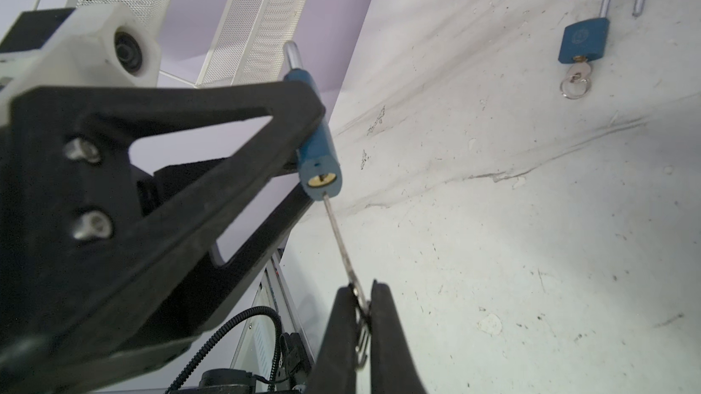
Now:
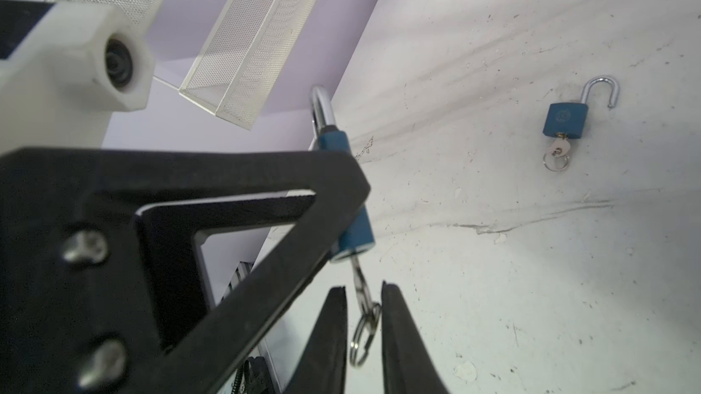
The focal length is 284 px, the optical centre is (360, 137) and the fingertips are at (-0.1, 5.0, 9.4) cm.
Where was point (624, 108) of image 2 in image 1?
[652, 12]
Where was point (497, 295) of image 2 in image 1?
[519, 242]
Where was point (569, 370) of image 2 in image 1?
[603, 310]
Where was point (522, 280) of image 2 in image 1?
[545, 222]
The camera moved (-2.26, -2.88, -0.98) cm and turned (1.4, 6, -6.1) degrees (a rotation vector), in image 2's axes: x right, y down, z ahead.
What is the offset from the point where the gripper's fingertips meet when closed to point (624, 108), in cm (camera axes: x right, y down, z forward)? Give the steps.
Same point in image 1: (652, 12)
Lens distortion: small, but non-square pixels can throw off triangulation
Depth by eye ≈ 20.2 cm
Right of the camera ≈ 18.8 cm
Down from the camera ≈ -1.9 cm
Offset = (right, down, depth) − fingertips = (18.8, -1.9, 20.2) − (-0.1, 5.0, 9.4) = (18.9, -6.9, 10.8) cm
Between the fingers? no
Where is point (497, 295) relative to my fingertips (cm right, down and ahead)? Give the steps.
Same point in image 1: (519, 242)
Lens distortion: small, but non-square pixels can throw off triangulation
Depth by eye ≈ 21.3 cm
Right of the camera ≈ 10.3 cm
Down from the camera ≈ 11.1 cm
Offset = (right, down, depth) − fingertips = (10.3, 11.1, 21.3) − (-0.1, 5.0, 9.4) = (10.4, 6.1, 11.9) cm
Between the fingers? no
